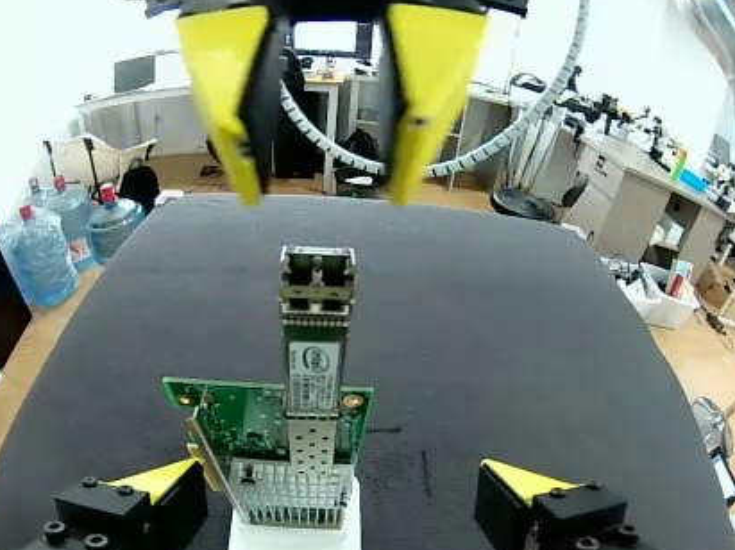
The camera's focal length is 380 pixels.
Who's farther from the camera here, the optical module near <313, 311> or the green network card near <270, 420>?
green network card
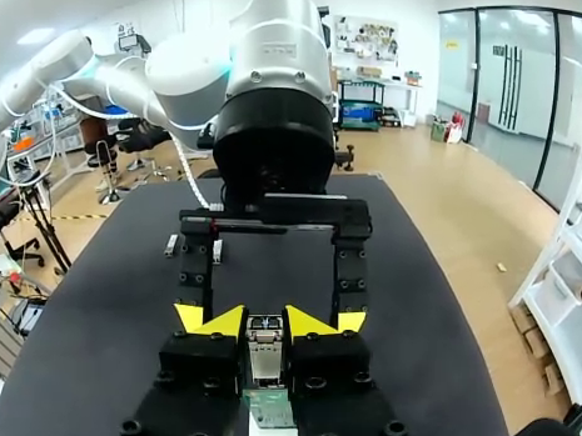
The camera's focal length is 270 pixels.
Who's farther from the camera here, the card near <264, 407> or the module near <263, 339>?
card
